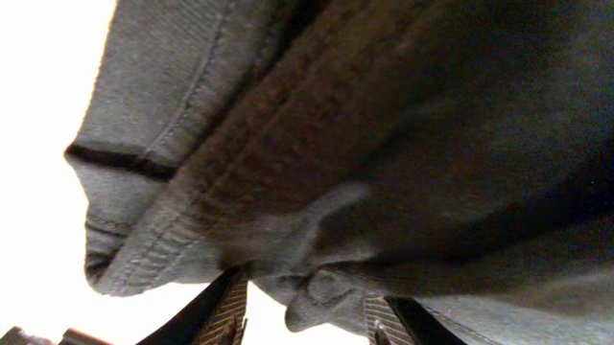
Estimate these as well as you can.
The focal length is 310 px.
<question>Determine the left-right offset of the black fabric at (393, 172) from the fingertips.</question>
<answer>Right by 0.9 in</answer>
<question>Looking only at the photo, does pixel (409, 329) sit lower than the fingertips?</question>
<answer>Yes</answer>
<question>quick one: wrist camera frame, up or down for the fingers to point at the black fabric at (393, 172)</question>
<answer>Up</answer>
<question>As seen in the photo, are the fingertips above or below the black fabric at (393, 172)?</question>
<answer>Below</answer>
